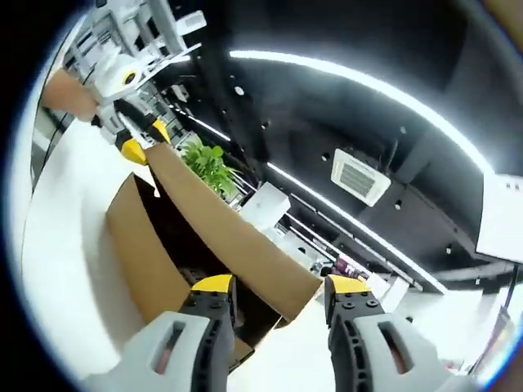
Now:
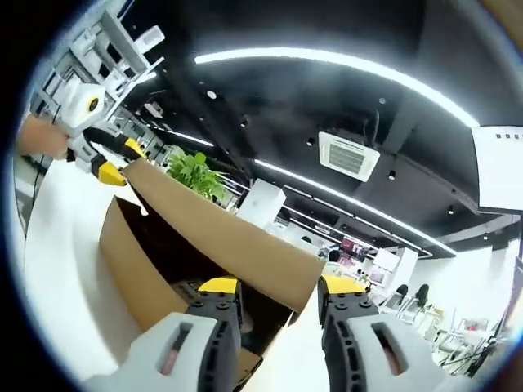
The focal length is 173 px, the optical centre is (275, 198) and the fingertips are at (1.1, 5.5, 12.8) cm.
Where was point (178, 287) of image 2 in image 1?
[180, 272]
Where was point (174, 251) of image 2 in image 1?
[179, 238]
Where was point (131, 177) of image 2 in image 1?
[152, 158]
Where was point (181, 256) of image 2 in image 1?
[186, 244]
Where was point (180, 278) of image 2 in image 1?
[183, 264]
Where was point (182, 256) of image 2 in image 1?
[186, 245]
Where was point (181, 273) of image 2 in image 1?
[184, 259]
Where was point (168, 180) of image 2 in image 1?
[185, 168]
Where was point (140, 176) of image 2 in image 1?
[160, 159]
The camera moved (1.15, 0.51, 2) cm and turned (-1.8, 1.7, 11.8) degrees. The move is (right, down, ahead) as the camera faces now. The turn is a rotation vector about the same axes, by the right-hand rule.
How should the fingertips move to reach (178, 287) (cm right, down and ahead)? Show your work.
Match in image 1: (180, 272)
Lens distortion: too large to triangulate
Estimated depth ~ 15.2 cm
Right of the camera ~ -10.8 cm
Down from the camera ~ 9.9 cm
From the fingertips = (right, down, depth) - fingertips = (-10.8, 9.9, 15.2) - (1.1, 5.5, 12.8) = (-11.9, 4.4, 2.4) cm
Between the fingers? no
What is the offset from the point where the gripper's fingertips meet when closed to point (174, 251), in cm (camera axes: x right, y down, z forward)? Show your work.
Match in image 1: (179, 238)
Lens distortion: too large to triangulate
Estimated depth ~ 23.6 cm
Right of the camera ~ -16.4 cm
Down from the camera ~ 8.7 cm
From the fingertips = (right, down, depth) - fingertips = (-16.4, 8.7, 23.6) - (1.1, 5.5, 12.8) = (-17.5, 3.2, 10.8) cm
Between the fingers? no
